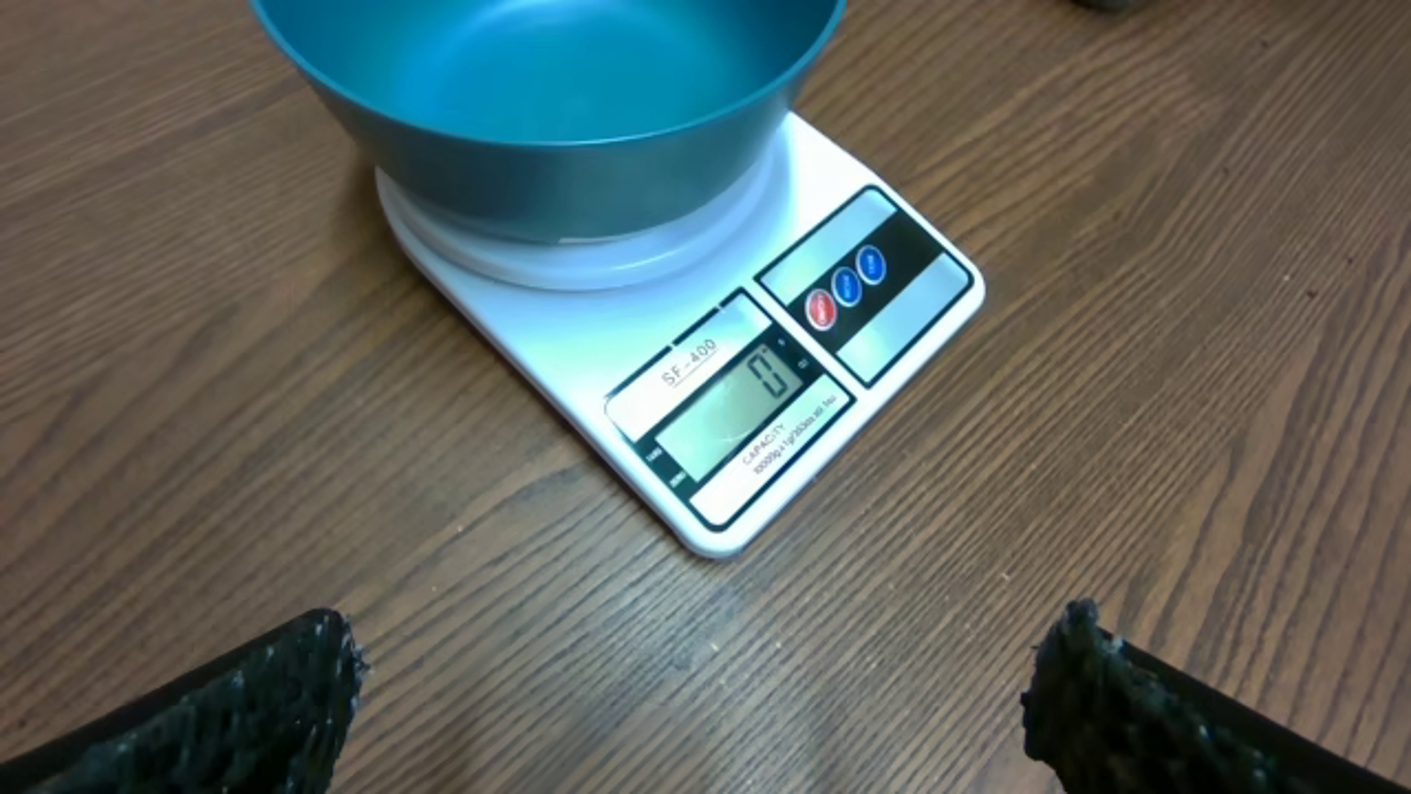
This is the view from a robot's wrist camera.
In the actual world, the teal bowl @ (565, 117) is how far from the display @ (752, 389), in mm?
116 millimetres
I'm wondering whether the display @ (752, 389) is less wide than 10 millimetres. (yes/no)
no
